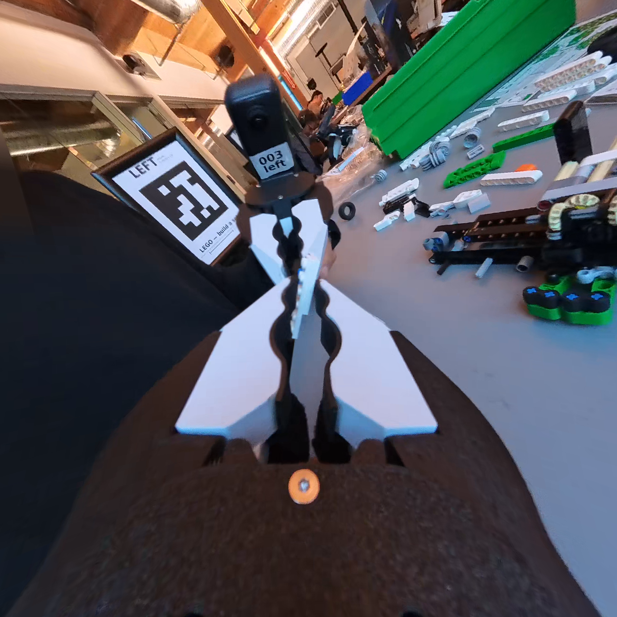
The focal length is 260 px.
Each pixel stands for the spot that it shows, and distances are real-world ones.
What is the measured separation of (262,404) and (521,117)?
403 millimetres

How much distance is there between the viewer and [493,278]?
185mm

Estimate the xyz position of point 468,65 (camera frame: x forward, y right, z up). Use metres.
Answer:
(0.390, 0.240, 0.366)

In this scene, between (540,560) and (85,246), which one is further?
(85,246)

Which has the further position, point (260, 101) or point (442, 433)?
point (260, 101)

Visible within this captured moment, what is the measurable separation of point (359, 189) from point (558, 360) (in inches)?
18.47

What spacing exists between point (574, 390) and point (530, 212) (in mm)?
119

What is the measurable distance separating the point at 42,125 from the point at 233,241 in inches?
144.83

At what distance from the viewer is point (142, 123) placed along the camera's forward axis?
10.663 ft

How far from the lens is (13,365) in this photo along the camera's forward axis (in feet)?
0.611

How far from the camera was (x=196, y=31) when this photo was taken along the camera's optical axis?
4399 mm

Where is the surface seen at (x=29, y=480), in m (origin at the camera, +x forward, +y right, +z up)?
(0.166, -0.179, -0.110)

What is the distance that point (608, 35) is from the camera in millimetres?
260

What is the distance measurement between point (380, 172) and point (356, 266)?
0.243m

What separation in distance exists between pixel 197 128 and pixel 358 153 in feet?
18.153

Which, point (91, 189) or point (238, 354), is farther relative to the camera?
point (91, 189)

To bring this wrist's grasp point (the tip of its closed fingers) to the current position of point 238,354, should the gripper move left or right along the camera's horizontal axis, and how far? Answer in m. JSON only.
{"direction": "left", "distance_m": 0.022}

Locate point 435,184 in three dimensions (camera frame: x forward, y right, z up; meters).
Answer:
(0.335, 0.165, 0.160)

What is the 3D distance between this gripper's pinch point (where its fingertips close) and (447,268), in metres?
0.135

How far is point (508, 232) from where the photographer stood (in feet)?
0.574

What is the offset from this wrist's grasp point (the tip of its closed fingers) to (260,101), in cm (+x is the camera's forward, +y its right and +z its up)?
(5.3, -3.7, 14.9)

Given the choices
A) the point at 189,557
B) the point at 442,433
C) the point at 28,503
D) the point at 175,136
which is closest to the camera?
the point at 189,557

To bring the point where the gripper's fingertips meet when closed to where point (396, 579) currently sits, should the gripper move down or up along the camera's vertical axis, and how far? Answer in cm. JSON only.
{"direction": "down", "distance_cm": 5.6}

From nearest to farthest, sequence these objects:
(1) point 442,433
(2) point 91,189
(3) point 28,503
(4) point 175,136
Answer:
(1) point 442,433, (3) point 28,503, (2) point 91,189, (4) point 175,136

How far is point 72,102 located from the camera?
2.940 meters

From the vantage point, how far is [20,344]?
0.637ft

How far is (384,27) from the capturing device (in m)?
1.063
